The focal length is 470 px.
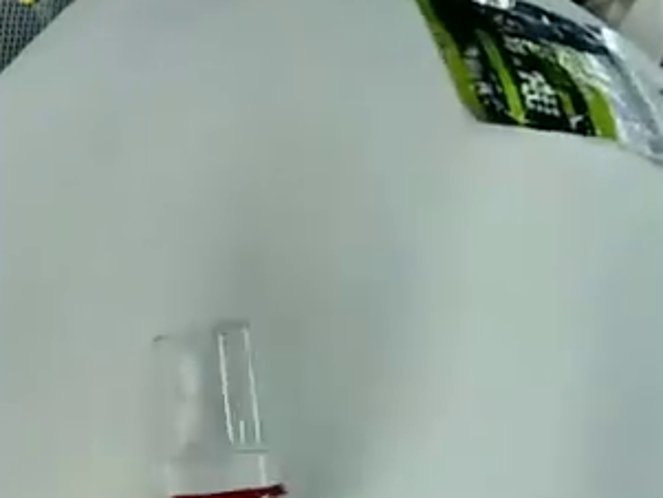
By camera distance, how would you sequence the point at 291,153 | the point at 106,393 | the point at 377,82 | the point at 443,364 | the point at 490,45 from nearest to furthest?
the point at 106,393
the point at 443,364
the point at 291,153
the point at 377,82
the point at 490,45

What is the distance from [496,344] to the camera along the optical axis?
14.8 cm

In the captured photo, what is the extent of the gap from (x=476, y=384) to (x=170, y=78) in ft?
0.526

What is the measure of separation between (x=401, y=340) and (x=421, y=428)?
1.09 inches

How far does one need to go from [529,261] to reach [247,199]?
4.12 inches

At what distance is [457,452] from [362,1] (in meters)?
0.208

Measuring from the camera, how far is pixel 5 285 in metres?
0.126

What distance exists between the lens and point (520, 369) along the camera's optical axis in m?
0.146

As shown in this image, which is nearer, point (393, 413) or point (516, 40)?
point (393, 413)

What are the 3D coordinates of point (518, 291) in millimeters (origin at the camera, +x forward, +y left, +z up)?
(159, -68, -13)

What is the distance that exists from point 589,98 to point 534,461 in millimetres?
189

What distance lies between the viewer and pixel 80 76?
169 millimetres

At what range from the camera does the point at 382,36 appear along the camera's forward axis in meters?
0.205

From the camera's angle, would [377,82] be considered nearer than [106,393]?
No

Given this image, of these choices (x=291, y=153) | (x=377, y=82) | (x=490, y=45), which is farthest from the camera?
(x=490, y=45)

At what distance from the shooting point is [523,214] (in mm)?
174

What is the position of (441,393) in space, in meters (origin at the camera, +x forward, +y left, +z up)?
(0.138, -0.035, -0.043)

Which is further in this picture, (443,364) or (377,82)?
(377,82)

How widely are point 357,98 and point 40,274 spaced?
136 millimetres

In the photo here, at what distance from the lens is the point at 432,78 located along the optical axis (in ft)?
0.650

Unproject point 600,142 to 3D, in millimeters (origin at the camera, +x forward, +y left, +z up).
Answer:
(208, -140, 61)

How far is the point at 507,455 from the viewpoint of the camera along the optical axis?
13.3 cm

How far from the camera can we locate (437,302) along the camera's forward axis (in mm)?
150
